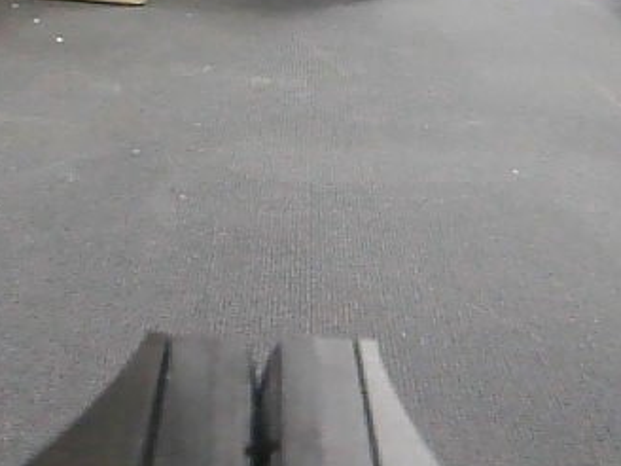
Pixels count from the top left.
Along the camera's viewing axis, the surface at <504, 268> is 48.3 centimeters out.
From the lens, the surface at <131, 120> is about 63.3 centimeters away.
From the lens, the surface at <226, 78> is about 75.0 centimeters away.
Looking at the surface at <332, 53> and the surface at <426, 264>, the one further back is the surface at <332, 53>.
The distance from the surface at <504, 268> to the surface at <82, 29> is 52.2 centimeters.
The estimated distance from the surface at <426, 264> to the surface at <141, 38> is 45.6 centimeters.
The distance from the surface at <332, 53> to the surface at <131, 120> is 27.6 centimeters.
